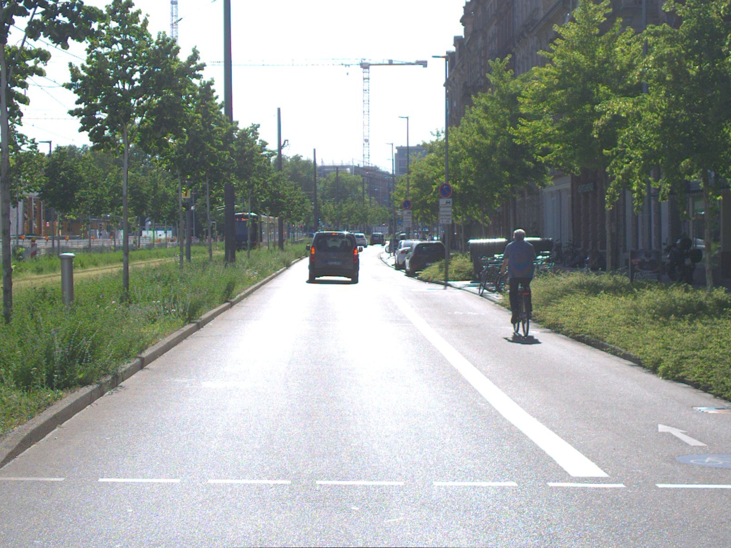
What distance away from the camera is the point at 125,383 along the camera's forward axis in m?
15.6

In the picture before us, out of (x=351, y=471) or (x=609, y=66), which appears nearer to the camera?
(x=351, y=471)

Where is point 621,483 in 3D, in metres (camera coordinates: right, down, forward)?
(1.65, 1.34, 10.11)

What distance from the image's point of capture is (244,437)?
1208cm

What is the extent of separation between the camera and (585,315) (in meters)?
26.6

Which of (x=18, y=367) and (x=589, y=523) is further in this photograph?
(x=18, y=367)

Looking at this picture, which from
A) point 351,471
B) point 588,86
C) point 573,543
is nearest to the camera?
point 573,543

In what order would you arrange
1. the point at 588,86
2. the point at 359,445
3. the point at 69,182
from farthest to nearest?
1. the point at 69,182
2. the point at 588,86
3. the point at 359,445

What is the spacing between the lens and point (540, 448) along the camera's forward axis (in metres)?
11.7

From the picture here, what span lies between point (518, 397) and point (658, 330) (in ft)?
23.7

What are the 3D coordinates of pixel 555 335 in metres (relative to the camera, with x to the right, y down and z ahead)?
(3.21, 1.03, 26.43)

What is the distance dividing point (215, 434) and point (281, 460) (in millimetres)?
1449

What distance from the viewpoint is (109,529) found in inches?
319

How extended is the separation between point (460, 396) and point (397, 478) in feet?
18.4

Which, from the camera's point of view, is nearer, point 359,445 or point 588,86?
point 359,445

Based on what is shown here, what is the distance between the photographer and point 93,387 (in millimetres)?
14715

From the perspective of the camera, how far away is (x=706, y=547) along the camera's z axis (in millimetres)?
7971

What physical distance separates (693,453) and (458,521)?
3.62 metres

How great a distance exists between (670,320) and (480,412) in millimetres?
9212

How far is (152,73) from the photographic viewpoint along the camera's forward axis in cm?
2667

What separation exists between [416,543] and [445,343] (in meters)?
15.6

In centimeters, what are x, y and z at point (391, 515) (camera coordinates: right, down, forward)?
(14, 135, 883)

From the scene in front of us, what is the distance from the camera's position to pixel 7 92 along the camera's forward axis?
1700cm
